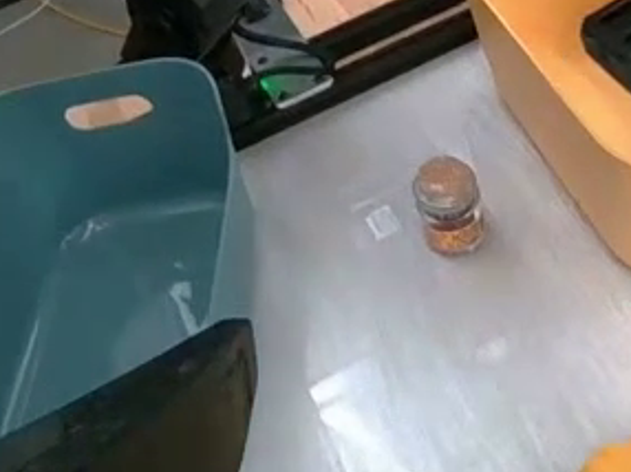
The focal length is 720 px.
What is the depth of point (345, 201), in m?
0.520
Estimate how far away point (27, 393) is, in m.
0.458
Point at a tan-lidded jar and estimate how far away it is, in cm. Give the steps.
Location: (444, 181)
Endpoints: (441, 158), (457, 254)
Size in the image = √((457 - 441)² + (254 - 158)²) = 97 px
True size ≈ 6.4 cm
Depth = focal length · true size / size in the image = 720 · 6.4 / 97 = 47.5 cm
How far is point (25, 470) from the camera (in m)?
0.062
